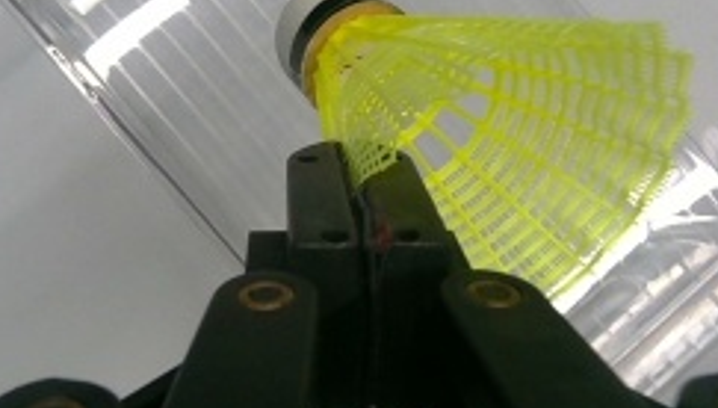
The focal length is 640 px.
camera range gap the spot at pixel [226, 232] over the spot at pixel [388, 267]	13.7 centimeters
real distance the spot at pixel [370, 158] to the spot at pixel [388, 267]	3.5 centimeters
estimated depth of the spot at pixel [678, 350]	24.5 centimeters
direct distance the spot at pixel [226, 232]–the spot at pixel [678, 350]	17.3 centimeters
the spot at pixel [107, 36] z distance from camera	22.2 centimeters
viewer distance to the spot at pixel [93, 181]	21.9 centimeters
the spot at pixel [19, 359] camera depth	21.4 centimeters
range the spot at pixel [93, 181] to the spot at pixel [19, 359]	6.8 centimeters
